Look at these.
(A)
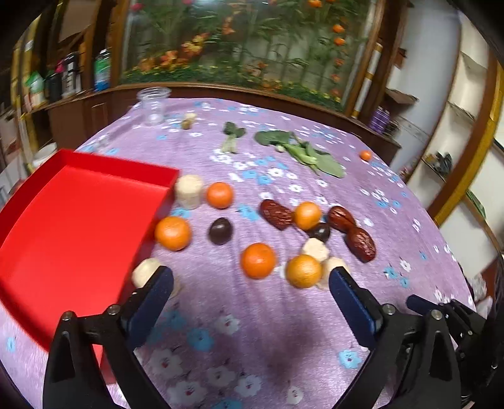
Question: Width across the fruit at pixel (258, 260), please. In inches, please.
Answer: 1.3

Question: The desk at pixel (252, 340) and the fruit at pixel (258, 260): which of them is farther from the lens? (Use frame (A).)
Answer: fruit

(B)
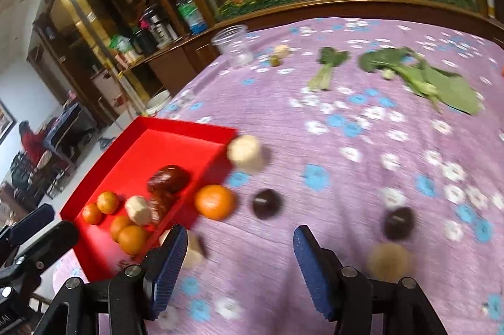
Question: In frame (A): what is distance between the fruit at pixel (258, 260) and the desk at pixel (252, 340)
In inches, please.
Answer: 2.7

